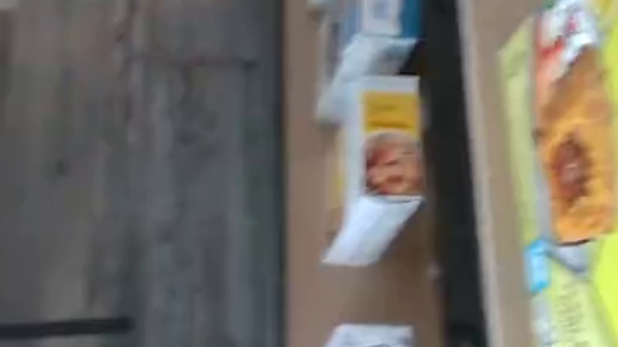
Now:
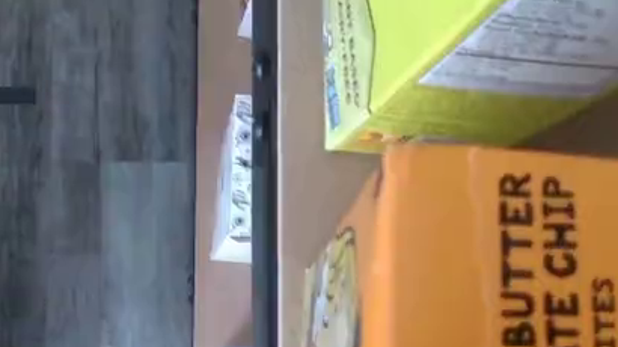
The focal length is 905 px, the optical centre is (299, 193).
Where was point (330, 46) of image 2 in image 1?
[549, 342]
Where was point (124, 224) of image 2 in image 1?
out of view
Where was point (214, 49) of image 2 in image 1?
[303, 278]
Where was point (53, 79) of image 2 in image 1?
[150, 308]
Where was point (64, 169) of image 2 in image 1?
out of view
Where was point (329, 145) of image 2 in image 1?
out of view
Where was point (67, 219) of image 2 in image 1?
out of view
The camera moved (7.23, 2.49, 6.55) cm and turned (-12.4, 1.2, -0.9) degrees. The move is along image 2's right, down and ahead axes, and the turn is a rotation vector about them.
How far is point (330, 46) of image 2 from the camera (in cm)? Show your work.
Match in image 1: (549, 342)
Lens distortion: small
With the camera's turn undone = (549, 342) rotated by (12.4, -1.2, 0.9) degrees = (525, 148)
Disparity in x = 525 - 330 = 195 px
Pixels from centre = 525 - 299 = 226 px
Depth = (focal length × move right - pixels from centre × move ahead) / disparity = (905 × 7.23 - 226 × 6.55) / 195 = (6543.15 - 1480.3) / 195 = 5062.85 / 195 = 26.0 cm
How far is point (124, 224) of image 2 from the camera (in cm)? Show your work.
Match in image 1: out of view, so can't triangulate
Estimated depth ≈ 98.0 cm
